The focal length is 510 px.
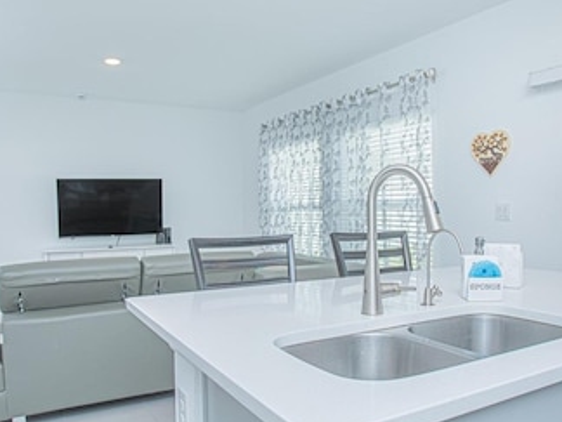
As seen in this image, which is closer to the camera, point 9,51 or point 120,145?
point 9,51

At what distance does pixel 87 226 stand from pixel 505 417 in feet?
19.5

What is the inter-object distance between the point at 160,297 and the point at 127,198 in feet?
15.9

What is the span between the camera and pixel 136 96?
6280 mm

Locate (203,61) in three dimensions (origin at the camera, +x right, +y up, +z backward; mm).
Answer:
(-684, 1349, -4749)

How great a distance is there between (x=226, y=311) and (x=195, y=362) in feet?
1.38

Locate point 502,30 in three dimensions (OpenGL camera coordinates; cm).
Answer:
(146, 119, -330)

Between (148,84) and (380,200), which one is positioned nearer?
(380,200)

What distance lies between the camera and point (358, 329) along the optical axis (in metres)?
1.31

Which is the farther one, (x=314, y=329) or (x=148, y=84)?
(x=148, y=84)

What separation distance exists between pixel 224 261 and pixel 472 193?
7.02 ft

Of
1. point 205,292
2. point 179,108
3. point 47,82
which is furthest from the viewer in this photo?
point 179,108

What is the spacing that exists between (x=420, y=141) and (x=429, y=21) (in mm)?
854

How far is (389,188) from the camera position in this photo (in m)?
4.26

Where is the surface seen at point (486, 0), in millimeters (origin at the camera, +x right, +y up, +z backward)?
(1332, 1349, -3238)

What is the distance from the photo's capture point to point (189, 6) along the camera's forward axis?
3.44 m

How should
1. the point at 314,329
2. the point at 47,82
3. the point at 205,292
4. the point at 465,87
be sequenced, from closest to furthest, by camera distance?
the point at 314,329 < the point at 205,292 < the point at 465,87 < the point at 47,82

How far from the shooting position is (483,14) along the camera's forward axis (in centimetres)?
342

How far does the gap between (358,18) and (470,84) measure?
915 millimetres

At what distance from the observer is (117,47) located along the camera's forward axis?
14.3ft

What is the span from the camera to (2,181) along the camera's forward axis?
19.6ft

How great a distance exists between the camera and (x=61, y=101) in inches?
245

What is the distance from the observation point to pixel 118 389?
299cm
